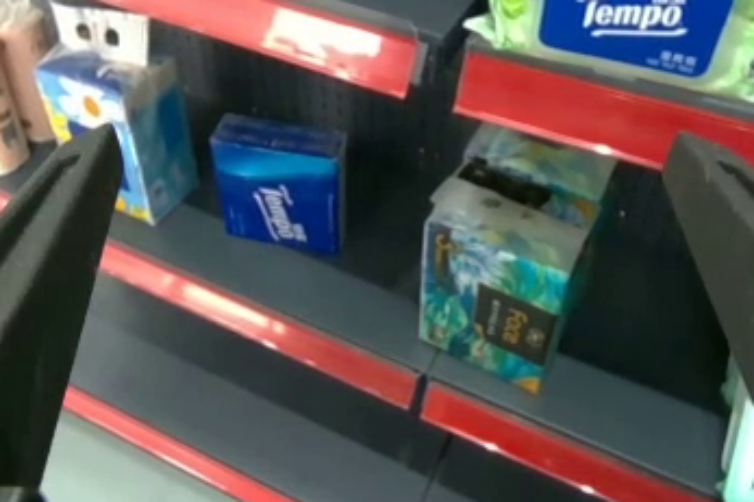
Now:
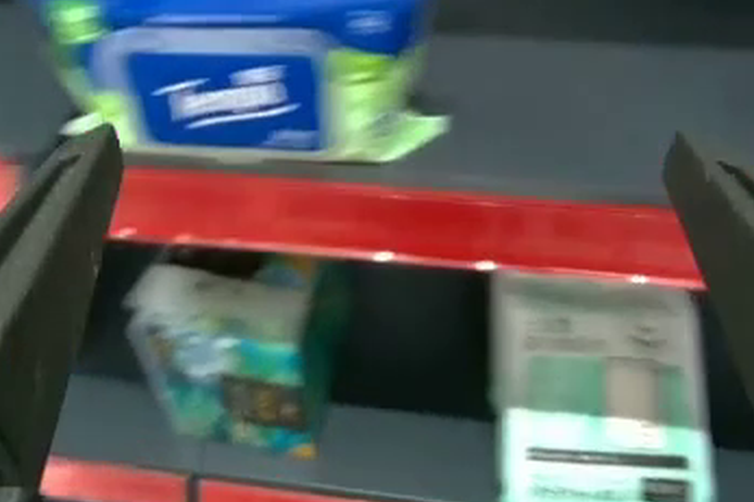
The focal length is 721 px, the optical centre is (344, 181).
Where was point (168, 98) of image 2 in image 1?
[587, 5]
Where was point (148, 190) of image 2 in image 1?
[522, 87]
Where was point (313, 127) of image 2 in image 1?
[702, 52]
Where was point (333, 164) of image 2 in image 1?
[701, 93]
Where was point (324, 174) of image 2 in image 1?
[693, 100]
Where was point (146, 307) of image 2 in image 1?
[442, 207]
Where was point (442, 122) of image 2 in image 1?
out of view
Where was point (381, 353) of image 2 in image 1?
[615, 322]
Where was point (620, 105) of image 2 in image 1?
out of view
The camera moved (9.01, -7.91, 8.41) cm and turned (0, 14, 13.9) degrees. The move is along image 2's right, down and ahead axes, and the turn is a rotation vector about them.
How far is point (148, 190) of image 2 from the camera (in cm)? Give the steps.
In image 1: (522, 87)
Lens distortion: small
With the camera's turn undone = (522, 87) rotated by (0, -14, -13.9) degrees = (317, 71)
Disparity in x = 317 - 148 = 169 px
Pixels from centre = 317 - 344 = -27 px
Depth = (focal length * move right - pixels from centre * move ahead) / disparity = (721 * 9.01 - (-27) * 8.41) / 169 = (6496.21 - (-227.07)) / 169 = 6723.28 / 169 = 39.8 cm
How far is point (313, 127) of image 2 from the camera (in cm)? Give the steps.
In image 1: (702, 52)
Lens distortion: small
With the camera's turn undone = (702, 52) rotated by (0, -14, -13.9) degrees = (467, 6)
Disparity in x = 467 - 313 = 154 px
Pixels from centre = 467 - 344 = 123 px
Depth = (focal length * move right - pixels from centre * move ahead) / disparity = (721 * 9.01 - 123 * 8.41) / 154 = (6496.21 - 1034.43) / 154 = 5461.78 / 154 = 35.5 cm
